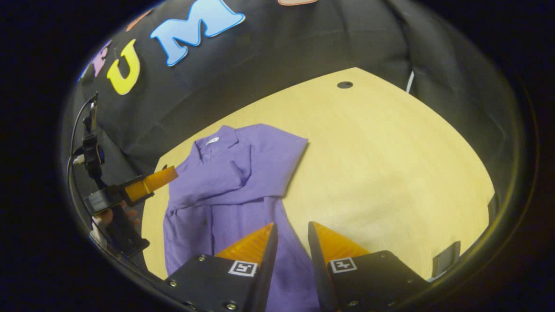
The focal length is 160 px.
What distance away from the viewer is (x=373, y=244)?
0.148 m

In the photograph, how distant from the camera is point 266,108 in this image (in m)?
0.531

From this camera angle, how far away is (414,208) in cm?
14.9

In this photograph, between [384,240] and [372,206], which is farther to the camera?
[372,206]

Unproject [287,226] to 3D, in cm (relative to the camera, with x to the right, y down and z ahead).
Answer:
(1.4, 12.7, 22.1)

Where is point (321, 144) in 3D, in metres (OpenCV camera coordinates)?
(0.094, -0.028, 0.319)

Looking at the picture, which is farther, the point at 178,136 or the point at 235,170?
the point at 178,136

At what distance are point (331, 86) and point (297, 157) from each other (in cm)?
36.1

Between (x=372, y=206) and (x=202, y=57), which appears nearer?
(x=372, y=206)

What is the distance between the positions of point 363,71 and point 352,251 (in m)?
0.687

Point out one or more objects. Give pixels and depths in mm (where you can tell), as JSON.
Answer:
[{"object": "shirt", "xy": [236, 180], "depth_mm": 303}, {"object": "small dark bracket", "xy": [443, 261]}]

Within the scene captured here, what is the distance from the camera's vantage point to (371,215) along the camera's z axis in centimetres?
18.0

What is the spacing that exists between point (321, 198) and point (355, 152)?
12.2 centimetres

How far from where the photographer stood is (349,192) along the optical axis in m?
0.222

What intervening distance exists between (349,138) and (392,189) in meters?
0.152

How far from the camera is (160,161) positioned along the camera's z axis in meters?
0.682

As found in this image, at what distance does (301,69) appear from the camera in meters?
0.514

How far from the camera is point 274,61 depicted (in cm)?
47.0
